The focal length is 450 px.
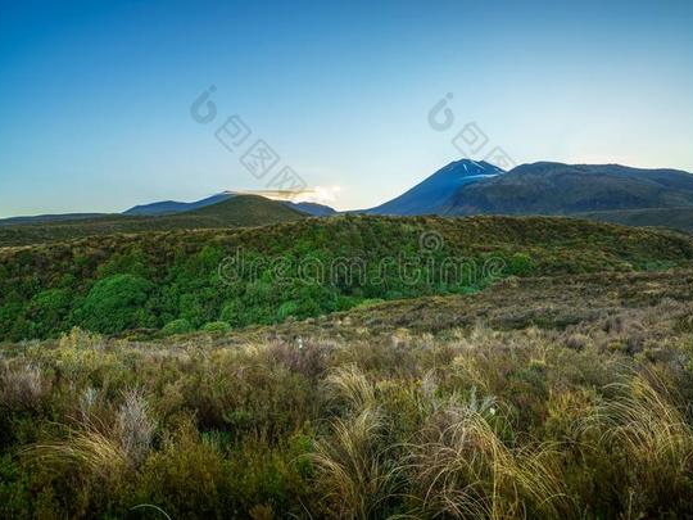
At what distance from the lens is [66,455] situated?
3.40 m

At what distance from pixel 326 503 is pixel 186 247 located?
28.8 m

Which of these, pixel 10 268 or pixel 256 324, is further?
pixel 10 268

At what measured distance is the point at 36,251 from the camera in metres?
30.4

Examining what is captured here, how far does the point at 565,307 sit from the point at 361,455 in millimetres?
14491

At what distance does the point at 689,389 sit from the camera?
4262 millimetres

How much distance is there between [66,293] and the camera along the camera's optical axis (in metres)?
25.5

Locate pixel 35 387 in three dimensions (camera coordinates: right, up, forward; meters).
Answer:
(-3.16, -1.29, 4.64)

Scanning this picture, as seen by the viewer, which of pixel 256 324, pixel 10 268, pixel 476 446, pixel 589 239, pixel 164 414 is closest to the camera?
pixel 476 446

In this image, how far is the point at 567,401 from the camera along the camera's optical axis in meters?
4.17

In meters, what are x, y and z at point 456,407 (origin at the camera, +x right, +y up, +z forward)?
(0.96, -1.29, 3.86)

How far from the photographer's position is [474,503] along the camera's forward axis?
2.68m

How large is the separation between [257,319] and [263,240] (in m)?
9.17

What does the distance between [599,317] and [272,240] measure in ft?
71.0

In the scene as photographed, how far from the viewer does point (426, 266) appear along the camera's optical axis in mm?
29673

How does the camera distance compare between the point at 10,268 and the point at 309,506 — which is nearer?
the point at 309,506

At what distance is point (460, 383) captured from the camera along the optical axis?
5446 mm

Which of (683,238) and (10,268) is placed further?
(683,238)

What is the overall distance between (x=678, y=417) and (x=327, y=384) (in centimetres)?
364

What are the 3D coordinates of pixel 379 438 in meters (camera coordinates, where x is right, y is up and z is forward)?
(0.28, -1.54, 3.83)

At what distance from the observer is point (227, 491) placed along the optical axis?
3.00m

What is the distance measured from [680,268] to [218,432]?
30426mm

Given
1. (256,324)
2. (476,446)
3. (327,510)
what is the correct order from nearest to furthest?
(327,510) < (476,446) < (256,324)
